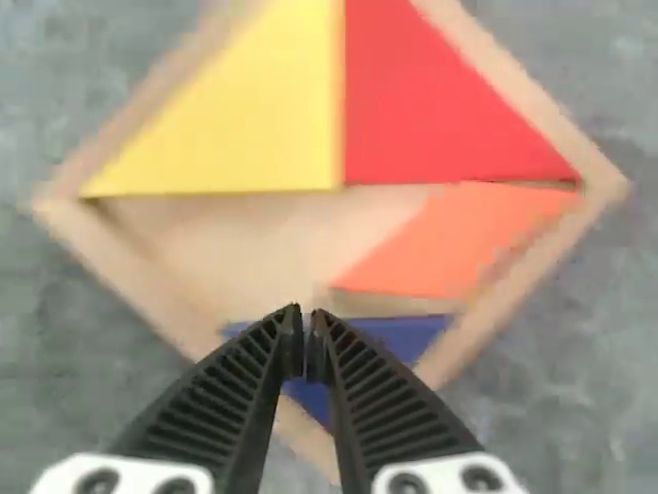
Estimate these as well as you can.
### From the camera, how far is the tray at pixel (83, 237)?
Approximately 12 centimeters.

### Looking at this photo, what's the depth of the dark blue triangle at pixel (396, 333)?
Approximately 13 centimeters.

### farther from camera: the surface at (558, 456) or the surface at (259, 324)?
The surface at (558, 456).

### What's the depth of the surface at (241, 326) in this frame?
Approximately 13 centimeters.

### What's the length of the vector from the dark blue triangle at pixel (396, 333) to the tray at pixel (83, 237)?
Approximately 9 centimeters.

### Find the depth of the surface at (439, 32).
Approximately 13 centimeters.

